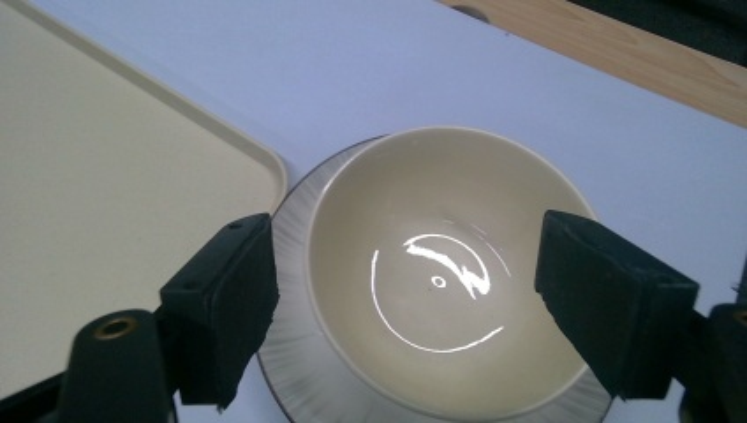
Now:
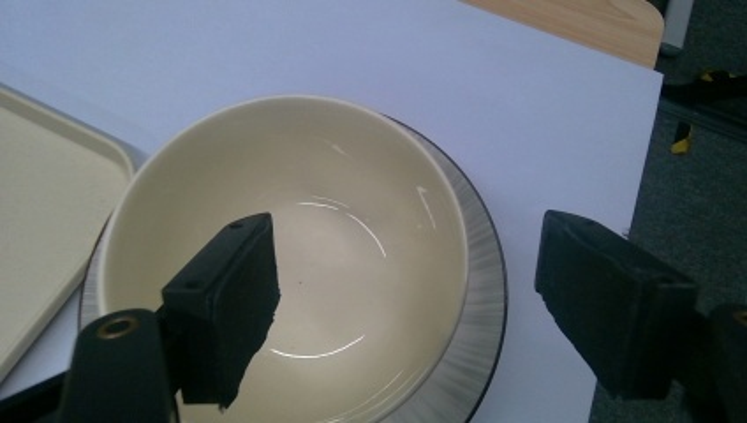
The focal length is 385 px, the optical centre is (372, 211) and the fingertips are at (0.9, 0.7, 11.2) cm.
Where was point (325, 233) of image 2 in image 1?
[453, 249]
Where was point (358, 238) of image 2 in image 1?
[485, 258]
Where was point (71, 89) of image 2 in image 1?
[234, 104]
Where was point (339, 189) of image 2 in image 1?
[470, 212]
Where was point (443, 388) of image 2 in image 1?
[564, 408]
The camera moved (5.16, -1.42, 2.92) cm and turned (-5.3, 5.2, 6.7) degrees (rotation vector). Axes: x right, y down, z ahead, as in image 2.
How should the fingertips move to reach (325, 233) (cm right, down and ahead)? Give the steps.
Match in image 1: (453, 249)
Lens distortion: small
Corrected for the turn = (453, 249) rotated by (5.3, -5.2, -6.7) degrees = (419, 206)
Shift in x = 419 - 325 = 94 px
Pixels from centre = 419 - 372 = 47 px
Depth = (focal length · move right - pixels from centre · move ahead) / shift = (385 · 5.16 - 47 · 2.92) / 94 = (1986.6 - 137.24) / 94 = 1849.36 / 94 = 19.7 cm
Right of the camera = (x - centre x) · depth / focal length = (325 - 372) · 19.7 / 385 = -2.4 cm
Down from the camera = (y - centre y) · depth / focal length = (233 - 211) · 19.7 / 385 = 1.1 cm
From the fingertips = (right, down, depth) - fingertips = (-2.4, 1.1, 19.7) - (0.9, 0.7, 11.2) = (-3.3, 0.4, 8.5) cm
Is that point where the fingertips would close? no
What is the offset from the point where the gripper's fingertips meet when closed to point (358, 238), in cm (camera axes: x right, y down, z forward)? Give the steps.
Match in image 1: (485, 258)
Lens distortion: small
Corrected for the turn = (485, 258) rotated by (5.3, -5.2, -6.7) degrees = (450, 210)
Shift in x = 450 - 358 = 92 px
Pixels from centre = 450 - 372 = 78 px
Depth = (focal length · move right - pixels from centre · move ahead) / shift = (385 · 5.16 - 78 · 2.92) / 92 = (1986.6 - 227.76) / 92 = 1758.84 / 92 = 19.1 cm
Right of the camera = (x - centre x) · depth / focal length = (358 - 372) · 19.1 / 385 = -0.7 cm
Down from the camera = (y - centre y) · depth / focal length = (238 - 211) · 19.1 / 385 = 1.3 cm
From the fingertips = (right, down, depth) - fingertips = (-0.7, 1.3, 19.1) - (0.9, 0.7, 11.2) = (-1.6, 0.6, 7.9) cm
Is that point where the fingertips would close? no
